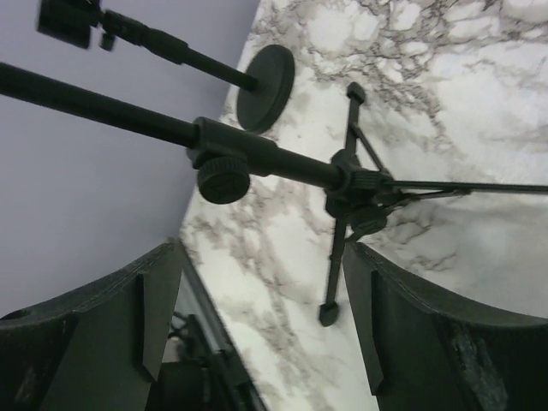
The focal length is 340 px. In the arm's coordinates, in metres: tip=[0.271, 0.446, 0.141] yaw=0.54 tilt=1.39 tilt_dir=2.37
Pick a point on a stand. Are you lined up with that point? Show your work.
Stand: pixel (265, 85)
Spot straight below the gripper: (421, 278)
Error right in the picture ≈ -0.135 m
Error up in the picture ≈ 0.240 m
Picture right, in the arm's axes = (cos(yaw), sin(yaw)) = (cos(0.54), sin(0.54)) = (0.858, 0.514)
Picture up, in the arm's axes = (-sin(yaw), cos(yaw)) = (-0.514, 0.858)
Move = error right · picture right + error up · picture up = -0.135 · (0.858, 0.514) + 0.240 · (-0.514, 0.858) = (-0.239, 0.137) m
New position = tip + move = (0.271, 0.446) + (-0.239, 0.137) = (0.032, 0.583) m
Distance to move = √((-0.239)² + 0.137²) = 0.275 m
Lined up (within 0.02 m)? 0.275 ≥ 0.02, so no
